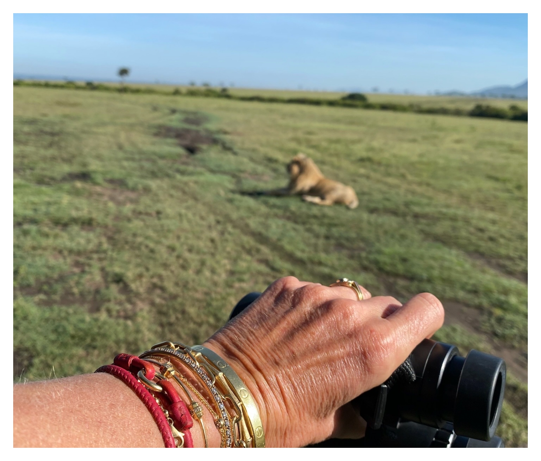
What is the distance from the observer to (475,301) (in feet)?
15.4

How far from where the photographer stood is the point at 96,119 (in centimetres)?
1691

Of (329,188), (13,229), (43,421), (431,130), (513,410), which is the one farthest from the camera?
(431,130)

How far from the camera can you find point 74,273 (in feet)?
15.2

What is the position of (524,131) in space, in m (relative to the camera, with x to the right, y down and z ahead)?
(11.76, -4.60, 20.25)

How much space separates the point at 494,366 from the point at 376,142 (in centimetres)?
1627

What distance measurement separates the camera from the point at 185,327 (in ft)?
12.7

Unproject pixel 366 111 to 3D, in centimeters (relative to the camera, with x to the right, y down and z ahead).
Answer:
(726, -895, 3284)

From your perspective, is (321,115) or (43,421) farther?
(321,115)

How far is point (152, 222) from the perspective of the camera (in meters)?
6.43

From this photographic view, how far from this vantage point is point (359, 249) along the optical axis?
6000 millimetres

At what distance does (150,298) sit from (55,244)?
1777 millimetres

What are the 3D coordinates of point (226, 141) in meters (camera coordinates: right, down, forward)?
(-1.44, -2.89, 14.20)

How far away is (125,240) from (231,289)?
1852 mm

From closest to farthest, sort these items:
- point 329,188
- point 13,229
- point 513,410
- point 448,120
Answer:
point 513,410 → point 13,229 → point 329,188 → point 448,120

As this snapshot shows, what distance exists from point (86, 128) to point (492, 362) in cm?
1546

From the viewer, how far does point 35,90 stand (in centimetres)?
2583

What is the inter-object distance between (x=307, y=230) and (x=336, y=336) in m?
5.62

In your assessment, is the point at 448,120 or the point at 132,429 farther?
the point at 448,120

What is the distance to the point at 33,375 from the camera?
304 cm

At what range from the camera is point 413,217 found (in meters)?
7.54

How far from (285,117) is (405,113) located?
11.9m
